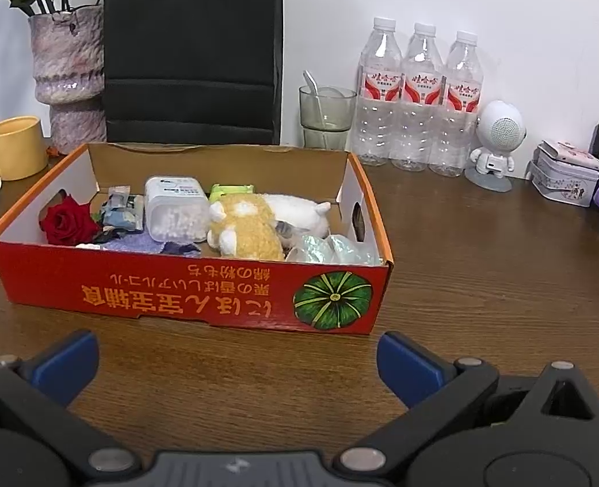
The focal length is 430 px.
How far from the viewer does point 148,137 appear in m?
0.584

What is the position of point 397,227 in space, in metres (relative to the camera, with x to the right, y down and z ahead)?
(0.116, -0.019, 0.499)

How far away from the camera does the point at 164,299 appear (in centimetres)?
31.5

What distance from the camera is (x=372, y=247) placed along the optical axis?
352 millimetres

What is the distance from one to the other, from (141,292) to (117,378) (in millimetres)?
70

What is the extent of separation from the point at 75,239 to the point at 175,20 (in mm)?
326

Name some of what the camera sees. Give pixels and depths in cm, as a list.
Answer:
- bag [191, 42]: 51.4 cm
- box [191, 295]: 31.2 cm
- bottles [420, 98]: 58.0 cm
- tabletop [468, 277]: 42.3 cm

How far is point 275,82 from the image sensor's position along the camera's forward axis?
0.532 metres

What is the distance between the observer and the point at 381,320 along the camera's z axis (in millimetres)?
361

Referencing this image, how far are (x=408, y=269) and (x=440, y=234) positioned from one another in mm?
96

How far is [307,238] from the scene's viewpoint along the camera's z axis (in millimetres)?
338

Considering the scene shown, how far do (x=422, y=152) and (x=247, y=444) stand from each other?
0.517m

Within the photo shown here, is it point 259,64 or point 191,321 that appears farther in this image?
point 259,64

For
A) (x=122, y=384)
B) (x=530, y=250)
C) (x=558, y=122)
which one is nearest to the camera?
(x=122, y=384)

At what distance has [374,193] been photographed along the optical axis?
572 millimetres

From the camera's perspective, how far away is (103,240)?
393mm

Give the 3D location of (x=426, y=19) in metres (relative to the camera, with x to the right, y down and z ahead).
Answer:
(0.203, -0.333, 0.567)

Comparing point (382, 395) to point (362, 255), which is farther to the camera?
point (362, 255)
